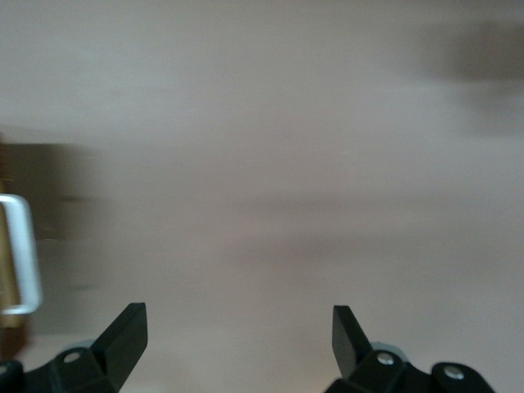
For the handle seen at (20, 255), what's the left/right correction for the gripper? I need it in cm.
Answer: 32.6 cm left.
How far is the handle seen at (20, 255) from me, looking through this camera? I need it in cm.
Answer: 43.8 cm.
